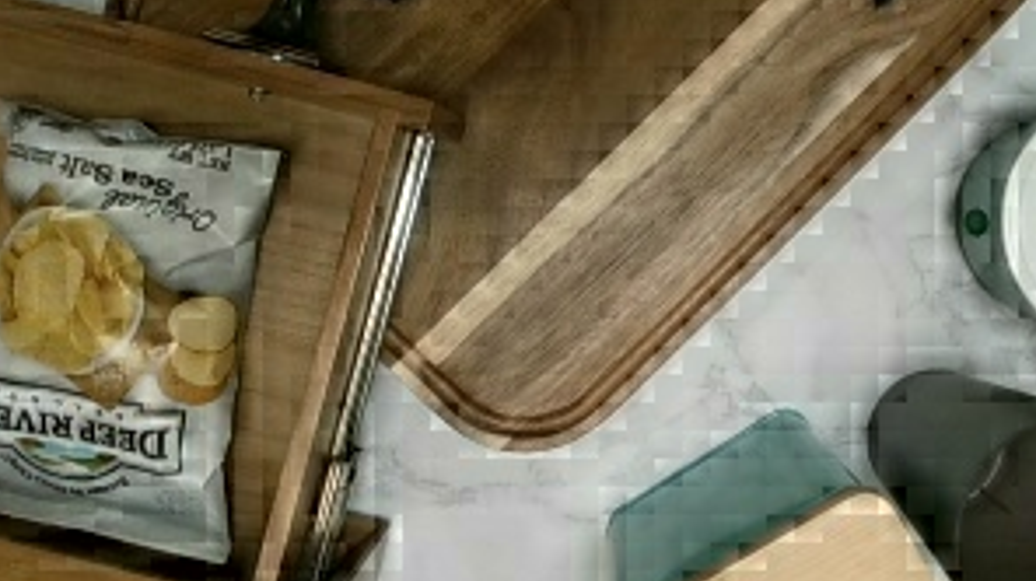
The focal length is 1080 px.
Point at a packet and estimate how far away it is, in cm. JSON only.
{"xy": [124, 253], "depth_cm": 44.6}
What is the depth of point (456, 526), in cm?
52.6
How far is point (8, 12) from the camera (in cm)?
42.9
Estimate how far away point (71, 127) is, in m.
0.455
